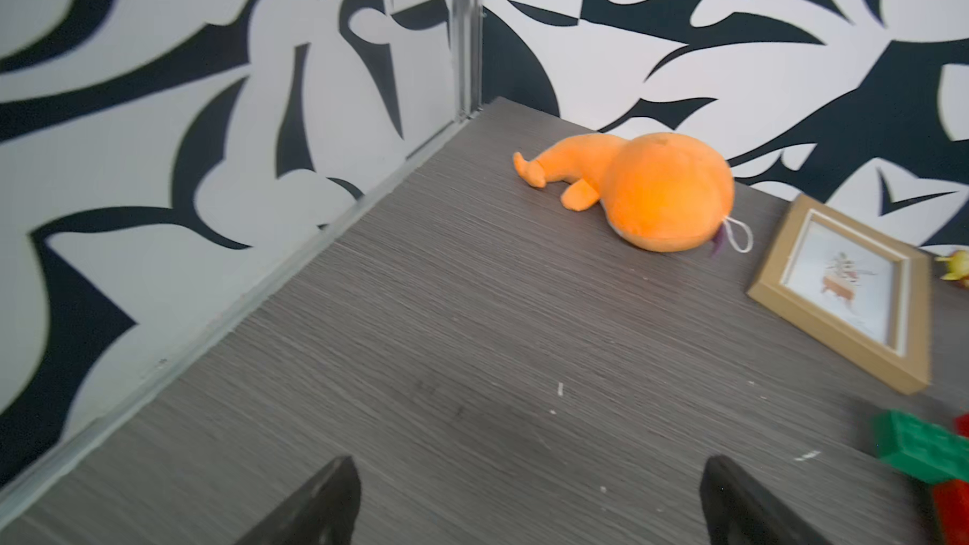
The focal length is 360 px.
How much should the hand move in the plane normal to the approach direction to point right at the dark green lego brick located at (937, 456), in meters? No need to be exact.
Go 0.29 m to the right and 0.14 m down.
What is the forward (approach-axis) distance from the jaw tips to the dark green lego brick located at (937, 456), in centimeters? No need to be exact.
11 cm along the approach axis.
